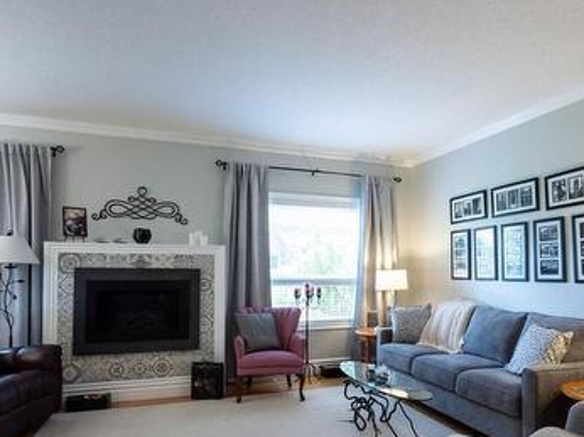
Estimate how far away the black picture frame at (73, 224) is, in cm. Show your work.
Opposite edges: (74, 206), (74, 238)
Physical span ≈ 33.0 cm
Span in the image = 238 − 206 = 32 px
Focal length ≈ 410 px
Distance from the camera = focal length × physical span ÷ span in the image = 410 × 33.0 ÷ 32 = 422.8 cm
